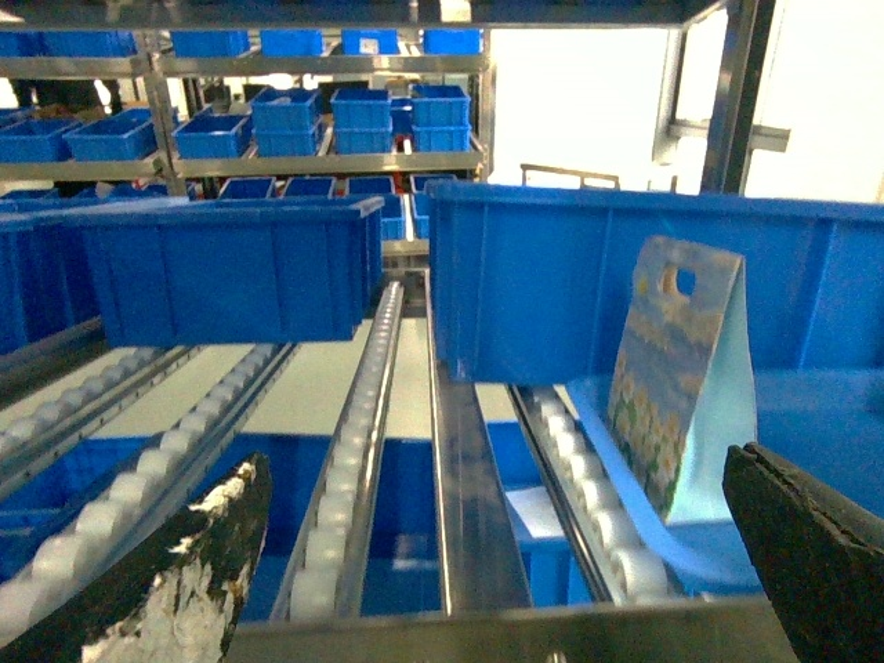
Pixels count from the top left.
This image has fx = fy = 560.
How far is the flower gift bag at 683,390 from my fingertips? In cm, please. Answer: around 23.5 cm
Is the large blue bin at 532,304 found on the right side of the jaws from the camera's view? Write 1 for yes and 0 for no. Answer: 1
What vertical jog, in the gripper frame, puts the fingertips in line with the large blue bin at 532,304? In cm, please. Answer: down by 14.1 cm
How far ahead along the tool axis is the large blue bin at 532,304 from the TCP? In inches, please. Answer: around 13.5 in
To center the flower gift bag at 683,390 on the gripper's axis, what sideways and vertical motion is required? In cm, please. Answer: right by 11.7 cm / down by 10.8 cm
